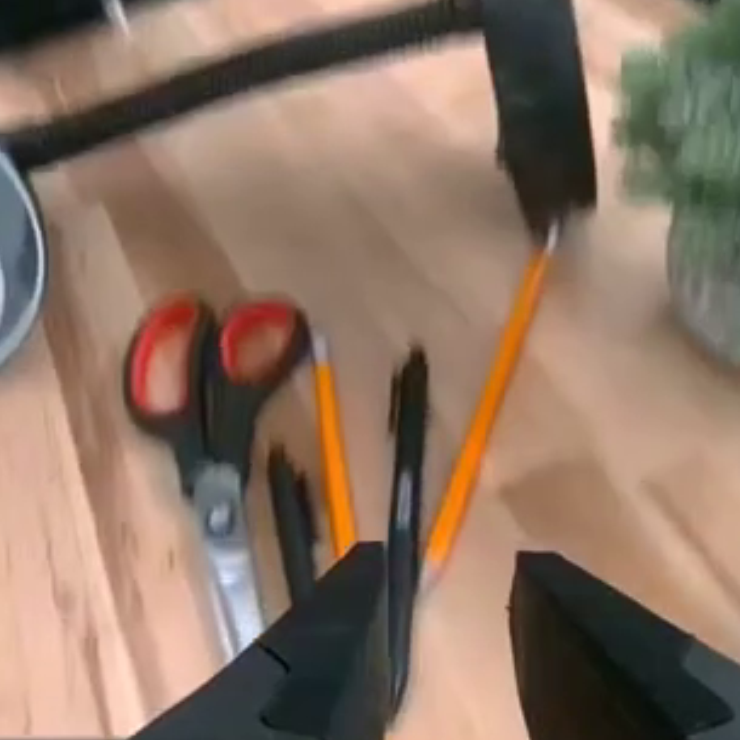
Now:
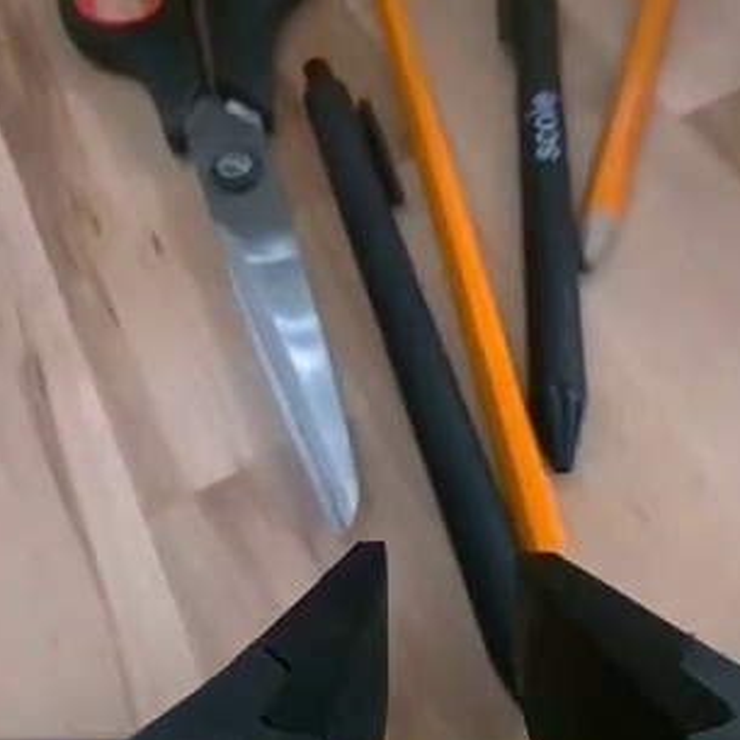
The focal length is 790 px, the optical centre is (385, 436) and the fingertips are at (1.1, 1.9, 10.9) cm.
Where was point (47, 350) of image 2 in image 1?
[100, 630]
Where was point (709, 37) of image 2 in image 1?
[518, 435]
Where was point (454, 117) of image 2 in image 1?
[356, 483]
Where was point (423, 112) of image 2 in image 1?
[336, 481]
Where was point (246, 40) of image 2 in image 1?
[237, 420]
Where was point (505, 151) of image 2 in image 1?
[382, 512]
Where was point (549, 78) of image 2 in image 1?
[413, 462]
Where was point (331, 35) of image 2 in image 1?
[288, 423]
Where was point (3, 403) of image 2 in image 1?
[71, 665]
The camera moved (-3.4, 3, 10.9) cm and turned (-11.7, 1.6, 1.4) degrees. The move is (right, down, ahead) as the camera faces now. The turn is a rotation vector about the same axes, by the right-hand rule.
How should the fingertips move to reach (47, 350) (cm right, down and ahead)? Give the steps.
In image 1: (100, 630)
Lens distortion: small
Corrected for the turn = (100, 630) rotated by (11.7, -1.6, -1.4) degrees = (86, 473)
Shift in y = 473 − 350 = 123 px
Pixels from centre = 473 − 436 = 37 px
Depth = (focal length × move down − pixels from centre × move ahead) ÷ shift = (790 × 3 − 37 × 10.9) ÷ 123 = (2370 − 403.3) ÷ 123 = 1966.7 ÷ 123 = 16.0 cm
Right of the camera = (x − centre x) × depth ÷ focal length = (47 − 385) × 16.0 ÷ 790 = -6.8 cm
Down from the camera = (y − centre y) × depth ÷ focal length = (350 − 436) × 16.0 ÷ 790 = -1.7 cm
From the fingertips = (right, down, depth) − fingertips = (-6.8, -1.7, 16.0) − (1.1, 1.9, 10.9) = (-7.9, -3.6, 5.1) cm
Is that point where the fingertips would close? no
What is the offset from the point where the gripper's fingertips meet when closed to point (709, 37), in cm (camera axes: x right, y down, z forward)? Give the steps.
In image 1: (518, 435)
Lens distortion: small
Corrected for the turn = (518, 435) rotated by (11.7, -1.6, -1.4) degrees = (496, 269)
Shift in y = 269 − 37 = 232 px
Pixels from centre = 269 − 436 = -167 px
Depth = (focal length × move down − pixels from centre × move ahead) ÷ shift = (790 × 3 − (-167) × 10.9) ÷ 232 = (2370 − (-1820.3)) ÷ 232 = 4190.3 ÷ 232 = 18.1 cm
Right of the camera = (x − centre x) × depth ÷ focal length = (709 − 385) × 18.1 ÷ 790 = 7.4 cm
Down from the camera = (y − centre y) × depth ÷ focal length = (37 − 436) × 18.1 ÷ 790 = -9.1 cm
From the fingertips = (right, down, depth) − fingertips = (7.4, -9.1, 18.1) − (1.1, 1.9, 10.9) = (6.3, -11.0, 7.2) cm
Is that point where the fingertips would close? no
